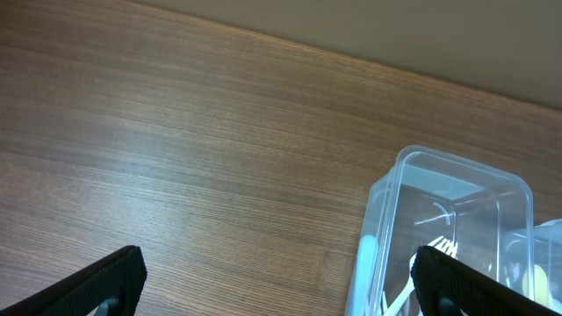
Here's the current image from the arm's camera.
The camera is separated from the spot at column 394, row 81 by 421 mm.
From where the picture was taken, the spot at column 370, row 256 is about 327 mm away.
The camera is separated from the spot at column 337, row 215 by 352 mm.
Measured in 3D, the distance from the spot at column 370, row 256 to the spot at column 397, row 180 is 109 mm.
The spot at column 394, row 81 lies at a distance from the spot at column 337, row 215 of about 221 mm.
